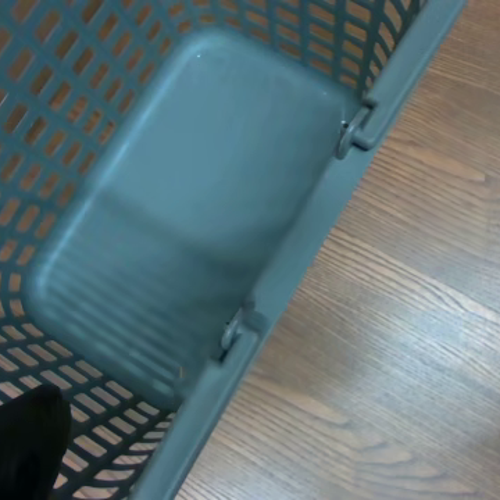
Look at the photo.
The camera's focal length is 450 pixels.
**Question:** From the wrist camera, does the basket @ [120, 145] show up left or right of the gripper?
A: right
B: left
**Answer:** B

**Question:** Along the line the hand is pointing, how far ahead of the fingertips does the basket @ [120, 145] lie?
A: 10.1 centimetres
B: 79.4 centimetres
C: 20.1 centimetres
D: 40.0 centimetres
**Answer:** D

